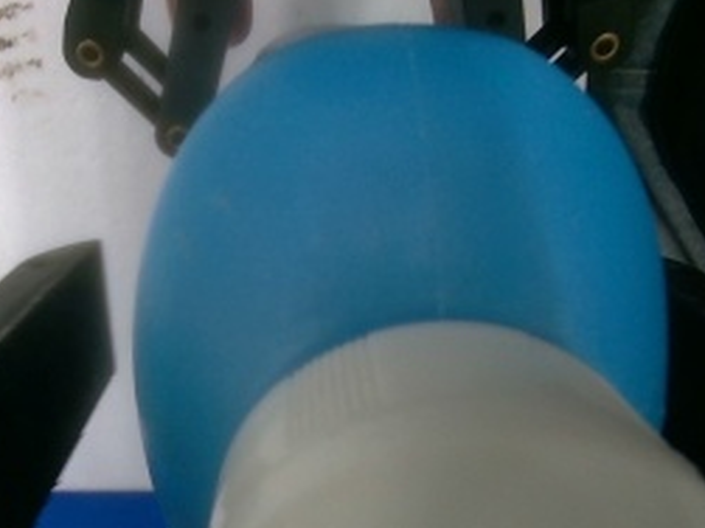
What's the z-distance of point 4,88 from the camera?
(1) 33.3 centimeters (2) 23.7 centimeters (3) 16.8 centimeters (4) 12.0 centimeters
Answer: 2
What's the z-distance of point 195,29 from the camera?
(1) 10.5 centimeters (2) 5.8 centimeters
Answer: 1
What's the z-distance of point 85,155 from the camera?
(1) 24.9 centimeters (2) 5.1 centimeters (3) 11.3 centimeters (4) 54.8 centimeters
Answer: 1
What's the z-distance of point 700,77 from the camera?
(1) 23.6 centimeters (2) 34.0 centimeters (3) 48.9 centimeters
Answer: 2
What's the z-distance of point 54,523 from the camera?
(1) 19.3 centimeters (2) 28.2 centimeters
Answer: 2
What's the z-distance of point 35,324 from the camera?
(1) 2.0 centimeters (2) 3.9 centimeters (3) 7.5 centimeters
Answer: 3
